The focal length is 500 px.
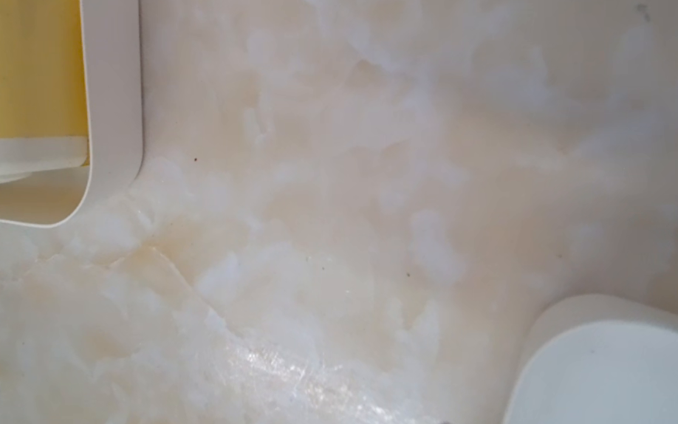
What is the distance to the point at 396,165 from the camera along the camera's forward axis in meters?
0.184

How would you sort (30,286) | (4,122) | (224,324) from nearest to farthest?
(4,122), (224,324), (30,286)

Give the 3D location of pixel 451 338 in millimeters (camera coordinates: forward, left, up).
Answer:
(189, -38, -41)

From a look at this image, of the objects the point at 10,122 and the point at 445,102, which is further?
the point at 445,102

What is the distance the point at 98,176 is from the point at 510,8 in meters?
0.152

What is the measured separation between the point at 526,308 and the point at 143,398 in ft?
0.556

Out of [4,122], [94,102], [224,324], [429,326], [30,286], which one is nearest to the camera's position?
[4,122]

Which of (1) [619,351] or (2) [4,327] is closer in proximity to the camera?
(1) [619,351]

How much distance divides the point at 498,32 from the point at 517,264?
2.82 inches

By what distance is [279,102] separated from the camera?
0.191 meters

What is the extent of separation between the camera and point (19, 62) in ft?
0.462

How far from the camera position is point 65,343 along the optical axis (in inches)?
9.24

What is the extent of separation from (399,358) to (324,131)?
0.084 m

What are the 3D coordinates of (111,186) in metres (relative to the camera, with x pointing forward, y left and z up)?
(0.187, 0.092, 0.010)

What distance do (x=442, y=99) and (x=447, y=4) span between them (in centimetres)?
2.9

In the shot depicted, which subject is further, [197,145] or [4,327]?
[4,327]

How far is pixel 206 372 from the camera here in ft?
0.710

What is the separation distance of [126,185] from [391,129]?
0.112 meters

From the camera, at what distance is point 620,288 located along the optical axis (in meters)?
0.174

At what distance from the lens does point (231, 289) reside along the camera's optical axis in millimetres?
208

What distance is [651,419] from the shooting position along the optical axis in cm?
17.6

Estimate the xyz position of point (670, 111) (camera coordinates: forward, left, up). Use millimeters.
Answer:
(164, -96, 29)

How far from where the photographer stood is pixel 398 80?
0.180m
